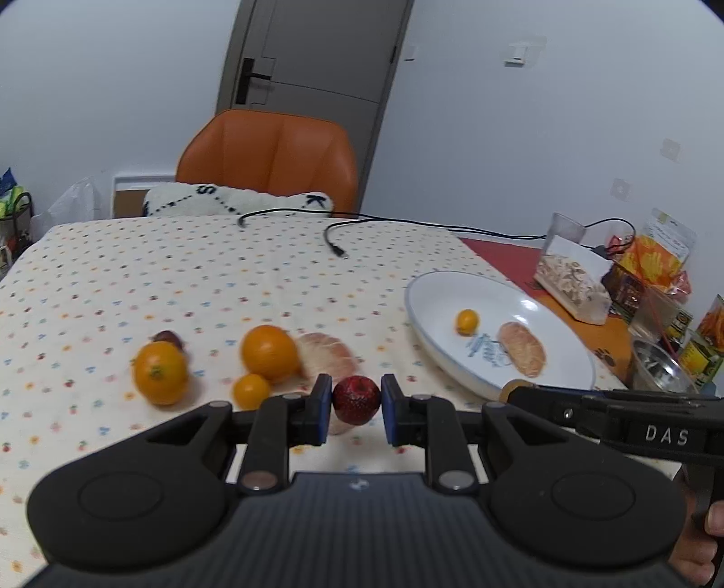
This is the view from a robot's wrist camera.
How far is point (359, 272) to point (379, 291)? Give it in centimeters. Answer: 4.1 cm
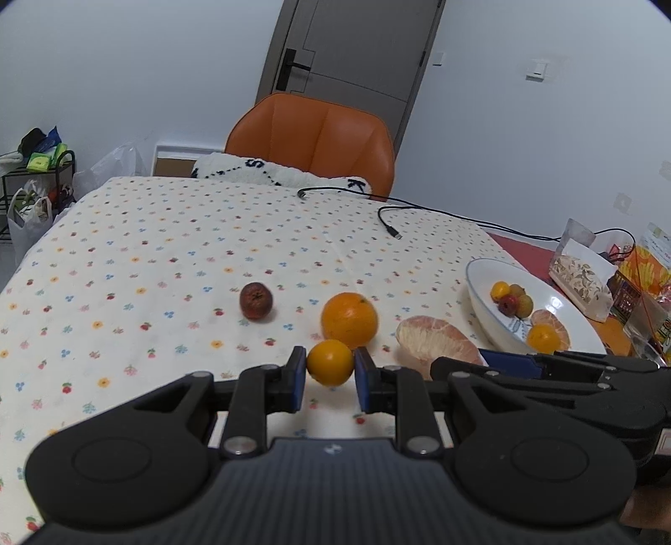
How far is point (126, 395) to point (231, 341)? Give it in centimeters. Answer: 8.1 cm
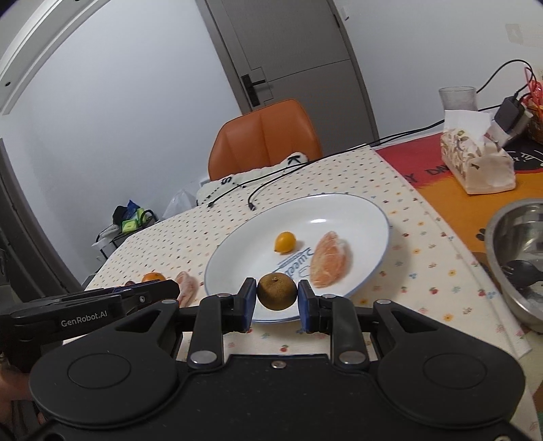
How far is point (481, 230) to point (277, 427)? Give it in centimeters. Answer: 29.4 cm
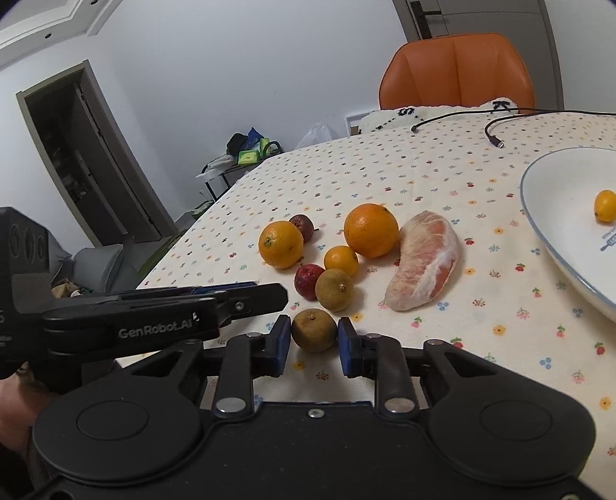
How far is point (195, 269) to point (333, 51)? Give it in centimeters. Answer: 161.3 cm
